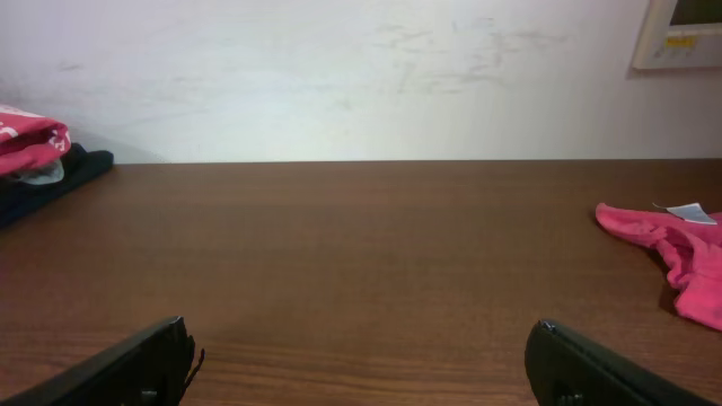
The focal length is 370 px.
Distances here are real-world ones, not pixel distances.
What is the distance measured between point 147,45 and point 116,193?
0.236 metres

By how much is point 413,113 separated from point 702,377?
0.447 metres

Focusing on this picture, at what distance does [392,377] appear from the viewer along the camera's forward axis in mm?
272

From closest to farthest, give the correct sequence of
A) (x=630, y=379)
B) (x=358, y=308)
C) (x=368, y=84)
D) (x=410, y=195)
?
(x=630, y=379)
(x=358, y=308)
(x=410, y=195)
(x=368, y=84)

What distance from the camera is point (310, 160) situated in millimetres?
641

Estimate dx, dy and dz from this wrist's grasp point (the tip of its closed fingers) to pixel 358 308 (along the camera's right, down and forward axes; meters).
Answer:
(0.001, 0.063, 0.239)

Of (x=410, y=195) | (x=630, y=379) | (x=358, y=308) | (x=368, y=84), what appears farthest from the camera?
(x=368, y=84)

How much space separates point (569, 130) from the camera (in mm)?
575

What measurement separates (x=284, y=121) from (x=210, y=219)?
0.214 meters

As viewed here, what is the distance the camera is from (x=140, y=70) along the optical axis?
58.8cm

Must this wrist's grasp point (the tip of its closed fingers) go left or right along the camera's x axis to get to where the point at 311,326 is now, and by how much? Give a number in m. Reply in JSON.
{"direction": "left", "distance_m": 0.040}

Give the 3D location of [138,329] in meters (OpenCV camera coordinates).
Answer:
(-0.196, 0.115, 0.324)

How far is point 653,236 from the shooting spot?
377 millimetres

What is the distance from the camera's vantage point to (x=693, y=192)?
0.486 meters

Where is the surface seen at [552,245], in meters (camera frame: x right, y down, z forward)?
(0.214, 0.048, 0.401)

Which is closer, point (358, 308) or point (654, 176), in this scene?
point (358, 308)

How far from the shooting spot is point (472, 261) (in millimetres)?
384

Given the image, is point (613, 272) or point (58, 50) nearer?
point (613, 272)

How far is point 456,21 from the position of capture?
0.514 m

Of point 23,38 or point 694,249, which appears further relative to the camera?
point 23,38

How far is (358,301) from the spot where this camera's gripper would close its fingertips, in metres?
0.253

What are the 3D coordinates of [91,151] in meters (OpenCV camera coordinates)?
(-0.487, -0.092, 0.665)

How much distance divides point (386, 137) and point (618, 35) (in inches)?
13.94

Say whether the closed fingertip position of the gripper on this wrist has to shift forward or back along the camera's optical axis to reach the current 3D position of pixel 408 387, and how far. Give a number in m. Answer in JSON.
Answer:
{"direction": "forward", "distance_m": 0.170}

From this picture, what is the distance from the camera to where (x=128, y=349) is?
0.072m

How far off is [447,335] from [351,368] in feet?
0.275

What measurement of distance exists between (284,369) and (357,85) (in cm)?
42.7
